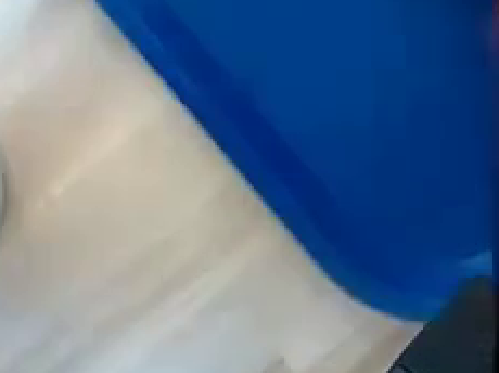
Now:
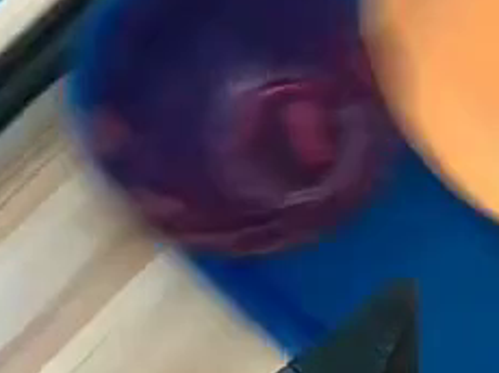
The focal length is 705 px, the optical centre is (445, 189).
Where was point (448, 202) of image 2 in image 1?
out of view
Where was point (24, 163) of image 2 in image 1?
out of view
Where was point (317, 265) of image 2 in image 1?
out of view
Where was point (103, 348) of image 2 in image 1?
out of view
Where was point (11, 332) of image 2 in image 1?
out of view
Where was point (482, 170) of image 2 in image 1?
out of view
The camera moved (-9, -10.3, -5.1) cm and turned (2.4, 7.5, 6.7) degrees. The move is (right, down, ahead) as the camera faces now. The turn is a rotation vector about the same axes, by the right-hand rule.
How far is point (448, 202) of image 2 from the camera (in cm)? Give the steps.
In image 1: out of view, so can't triangulate
Depth ≈ 36.5 cm
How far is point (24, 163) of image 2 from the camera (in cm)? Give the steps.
In image 1: out of view, so can't triangulate
Depth ≈ 33.7 cm
